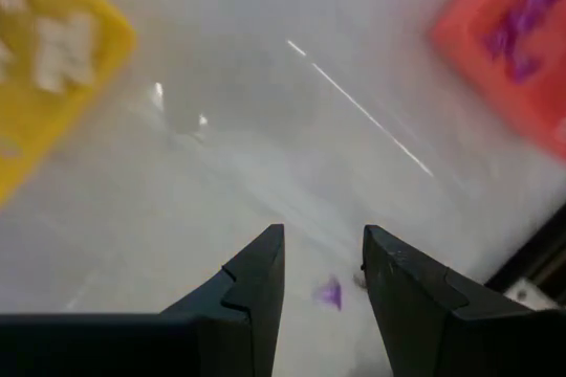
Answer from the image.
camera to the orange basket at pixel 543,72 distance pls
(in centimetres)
23.8
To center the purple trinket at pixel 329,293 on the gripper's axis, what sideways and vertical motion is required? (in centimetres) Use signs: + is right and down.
1.3, 12.2
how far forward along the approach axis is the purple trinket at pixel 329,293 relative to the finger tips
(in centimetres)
13.2
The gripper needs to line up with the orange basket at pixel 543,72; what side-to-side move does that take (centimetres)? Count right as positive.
16.1
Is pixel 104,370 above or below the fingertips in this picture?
below
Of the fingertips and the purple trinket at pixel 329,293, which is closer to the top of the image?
the fingertips
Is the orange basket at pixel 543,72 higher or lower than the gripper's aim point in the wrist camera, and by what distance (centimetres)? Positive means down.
-4.8
